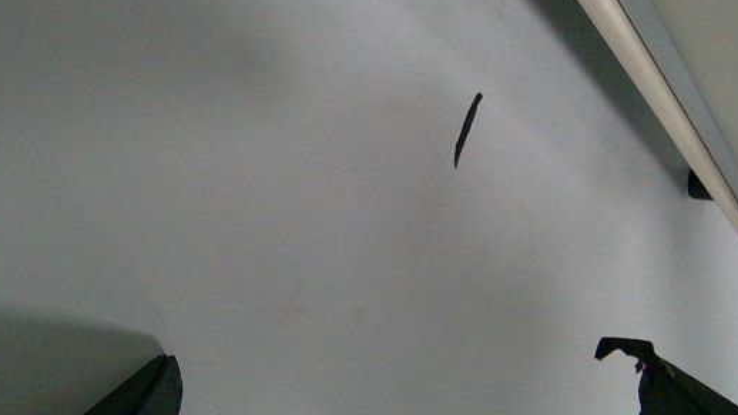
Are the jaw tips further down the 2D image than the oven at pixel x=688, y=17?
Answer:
yes
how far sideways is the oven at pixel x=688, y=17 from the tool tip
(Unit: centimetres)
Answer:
right by 7.9 cm
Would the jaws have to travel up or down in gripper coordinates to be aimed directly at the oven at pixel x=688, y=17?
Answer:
up
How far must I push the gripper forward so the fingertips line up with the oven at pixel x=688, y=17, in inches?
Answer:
approximately 3.0 in
